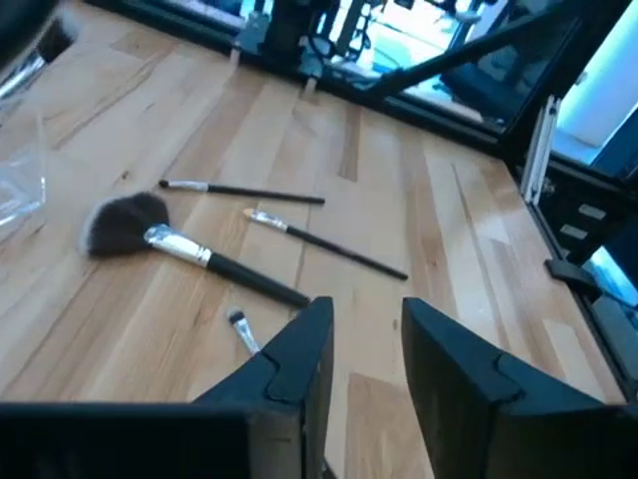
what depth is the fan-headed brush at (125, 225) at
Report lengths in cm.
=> 28.3 cm
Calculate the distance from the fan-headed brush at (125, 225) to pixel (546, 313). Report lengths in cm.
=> 35.5 cm
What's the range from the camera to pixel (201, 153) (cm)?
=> 39.1 cm
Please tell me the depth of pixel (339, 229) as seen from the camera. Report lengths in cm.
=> 37.4 cm
